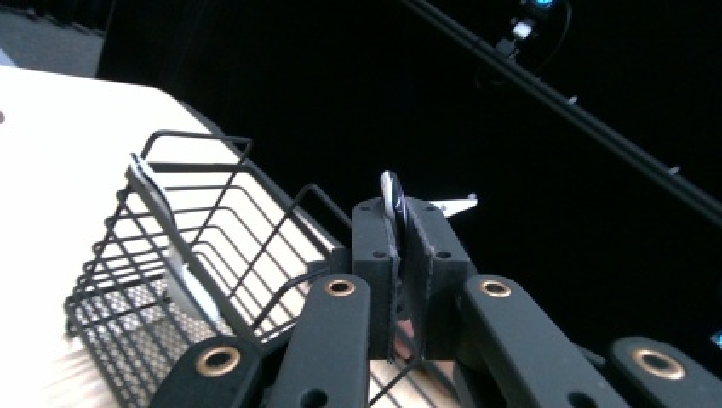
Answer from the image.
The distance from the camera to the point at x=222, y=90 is 1455 millimeters.
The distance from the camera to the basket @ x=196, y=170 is 198 millimeters.
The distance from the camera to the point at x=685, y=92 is 912 millimeters.
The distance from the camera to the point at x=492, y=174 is 1107 millimeters.
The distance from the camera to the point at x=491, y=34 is 1054 millimeters.
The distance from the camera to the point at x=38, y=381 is 193 millimeters.
